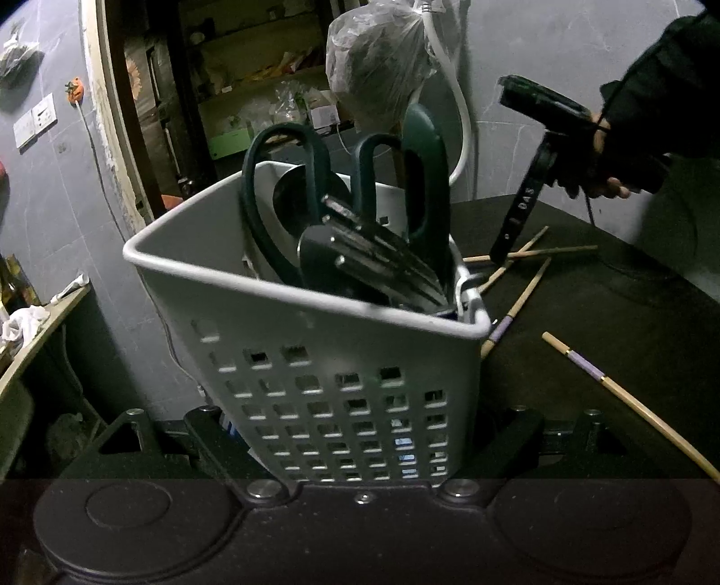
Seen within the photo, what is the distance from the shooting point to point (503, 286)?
34.2 centimetres

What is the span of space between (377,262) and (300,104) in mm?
2091

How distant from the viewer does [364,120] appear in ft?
2.167

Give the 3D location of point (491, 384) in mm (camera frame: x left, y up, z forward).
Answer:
(-96, -54, 237)

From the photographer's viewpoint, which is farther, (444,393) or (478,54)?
(478,54)

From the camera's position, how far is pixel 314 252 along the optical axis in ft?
0.255

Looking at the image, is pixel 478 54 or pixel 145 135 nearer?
pixel 478 54

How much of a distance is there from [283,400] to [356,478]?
46 mm

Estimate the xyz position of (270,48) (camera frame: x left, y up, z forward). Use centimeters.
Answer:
(55.2, 155.7, 149.4)

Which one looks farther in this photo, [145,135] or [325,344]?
[145,135]

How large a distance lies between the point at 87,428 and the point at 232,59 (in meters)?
2.010

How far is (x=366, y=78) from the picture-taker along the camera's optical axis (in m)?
0.539

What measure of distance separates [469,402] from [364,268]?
47mm

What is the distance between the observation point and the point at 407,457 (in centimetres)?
10.2

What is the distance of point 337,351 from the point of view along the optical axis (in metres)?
0.074

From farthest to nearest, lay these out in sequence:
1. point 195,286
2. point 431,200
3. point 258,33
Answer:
point 258,33 > point 431,200 > point 195,286

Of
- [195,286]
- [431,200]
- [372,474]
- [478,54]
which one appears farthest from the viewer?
[478,54]

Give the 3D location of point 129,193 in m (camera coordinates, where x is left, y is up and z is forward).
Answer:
(0.603, 0.303, 0.676)

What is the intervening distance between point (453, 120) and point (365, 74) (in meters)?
0.256

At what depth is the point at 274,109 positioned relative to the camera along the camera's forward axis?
1722 mm

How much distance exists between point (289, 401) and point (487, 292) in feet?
0.978

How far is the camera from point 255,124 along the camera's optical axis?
174.4 centimetres

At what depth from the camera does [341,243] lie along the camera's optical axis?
69 mm
